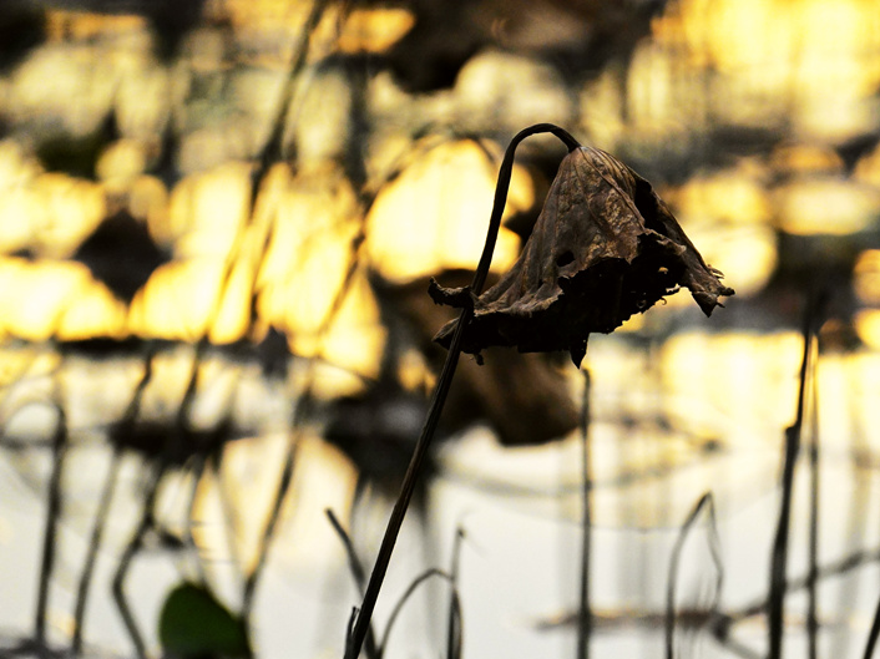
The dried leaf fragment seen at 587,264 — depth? about 1.49 meters
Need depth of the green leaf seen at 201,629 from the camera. about 2.44 meters
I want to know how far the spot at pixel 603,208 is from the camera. about 1.49 meters
